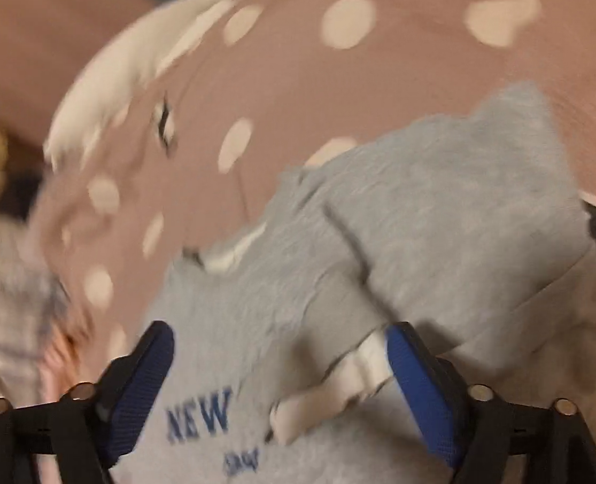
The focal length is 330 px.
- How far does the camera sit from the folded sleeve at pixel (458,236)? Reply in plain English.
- Looking through the camera, the folded sleeve at pixel (458,236) is about 14.7 cm away.
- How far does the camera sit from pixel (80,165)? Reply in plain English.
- Looking through the camera, pixel (80,165) is about 59.0 cm away.
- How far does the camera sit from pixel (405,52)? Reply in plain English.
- Looking through the camera, pixel (405,52) is about 24.0 cm away.
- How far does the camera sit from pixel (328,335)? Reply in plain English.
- Looking through the camera, pixel (328,335) is about 17.1 cm away.
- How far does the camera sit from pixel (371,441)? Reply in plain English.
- Looking through the camera, pixel (371,441) is about 13.5 cm away.
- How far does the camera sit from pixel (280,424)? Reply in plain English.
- Looking through the camera, pixel (280,424) is about 16.0 cm away.
